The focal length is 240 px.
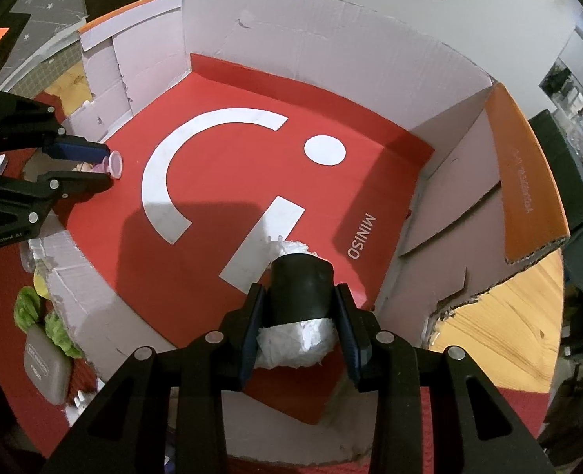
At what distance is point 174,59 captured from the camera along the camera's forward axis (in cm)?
18.1

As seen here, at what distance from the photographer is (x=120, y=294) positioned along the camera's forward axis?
12.4cm

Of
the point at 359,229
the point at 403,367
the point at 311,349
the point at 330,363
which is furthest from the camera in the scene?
the point at 359,229

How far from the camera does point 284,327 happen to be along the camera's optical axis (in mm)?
99

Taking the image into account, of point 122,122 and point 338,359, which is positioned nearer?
point 338,359

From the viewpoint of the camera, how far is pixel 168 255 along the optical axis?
0.459 feet

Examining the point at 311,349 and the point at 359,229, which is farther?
the point at 359,229

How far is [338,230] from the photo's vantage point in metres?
0.16

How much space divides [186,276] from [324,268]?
0.274 feet

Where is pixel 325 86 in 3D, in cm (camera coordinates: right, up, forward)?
(2.7, 12.8, 17.4)

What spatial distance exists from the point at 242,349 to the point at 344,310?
0.04 meters

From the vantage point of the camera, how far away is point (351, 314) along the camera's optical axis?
0.09 m

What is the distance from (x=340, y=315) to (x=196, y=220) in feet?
0.36

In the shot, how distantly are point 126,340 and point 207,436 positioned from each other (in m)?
0.11

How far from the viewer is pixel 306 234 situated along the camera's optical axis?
0.16m

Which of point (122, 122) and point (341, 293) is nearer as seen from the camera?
point (341, 293)

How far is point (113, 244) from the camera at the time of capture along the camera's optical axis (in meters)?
0.14

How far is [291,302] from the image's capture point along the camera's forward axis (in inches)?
4.09

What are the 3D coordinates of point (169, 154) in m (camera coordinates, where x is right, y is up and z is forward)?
(-0.101, 0.069, 0.172)

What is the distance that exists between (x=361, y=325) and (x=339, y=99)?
0.590ft

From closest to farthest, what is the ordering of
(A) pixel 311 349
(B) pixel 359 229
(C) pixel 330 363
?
(A) pixel 311 349
(C) pixel 330 363
(B) pixel 359 229

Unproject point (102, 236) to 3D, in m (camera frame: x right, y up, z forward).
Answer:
(-0.139, 0.001, 0.137)

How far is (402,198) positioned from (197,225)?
15.7cm
